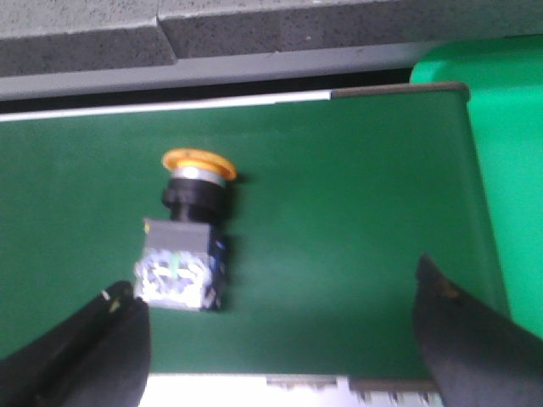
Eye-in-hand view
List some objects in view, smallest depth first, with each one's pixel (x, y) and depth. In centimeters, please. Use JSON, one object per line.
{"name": "dark green board", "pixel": [338, 203], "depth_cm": 22.3}
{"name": "bright green plastic tray", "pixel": [504, 77], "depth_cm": 29.9}

